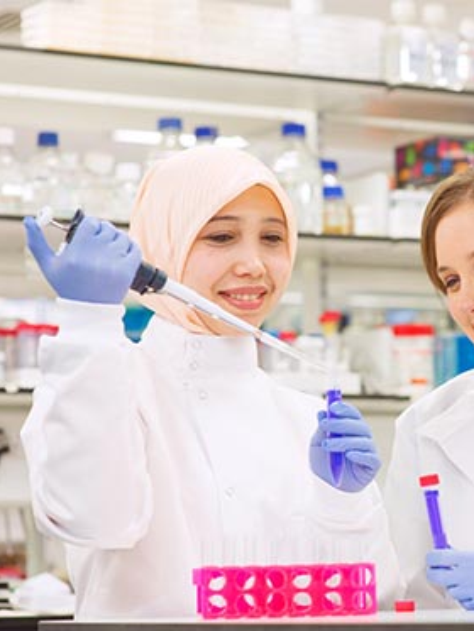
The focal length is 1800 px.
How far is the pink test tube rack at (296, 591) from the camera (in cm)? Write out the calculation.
Opposite edges: (195, 593), (376, 589)
Physical size: about 20.8 cm
Size in pixels = sqrt((376 - 195)^2 + (593 - 589)^2) = 181 px
Depth = focal length * physical size / size in pixels = 1800 * 20.8 / 181 = 206.9 cm
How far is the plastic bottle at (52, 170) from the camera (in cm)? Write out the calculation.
Opposite edges: (55, 131), (55, 214)
Physical size: about 20.7 cm
Size in pixels = 214 - 131 = 83 px
Depth = focal length * physical size / size in pixels = 1800 * 20.7 / 83 = 448.9 cm
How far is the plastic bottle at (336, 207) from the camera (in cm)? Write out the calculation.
Opposite edges: (338, 184), (338, 235)
Physical size: about 13.5 cm
Size in pixels = 235 - 184 = 51 px
Depth = focal length * physical size / size in pixels = 1800 * 13.5 / 51 = 476.5 cm
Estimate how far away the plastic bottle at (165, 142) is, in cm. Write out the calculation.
Opposite edges: (163, 117), (150, 166)
Physical size: about 12.6 cm
Size in pixels = sqrt((163 - 150)^2 + (166 - 117)^2) = 51 px
Depth = focal length * physical size / size in pixels = 1800 * 12.6 / 51 = 444.7 cm
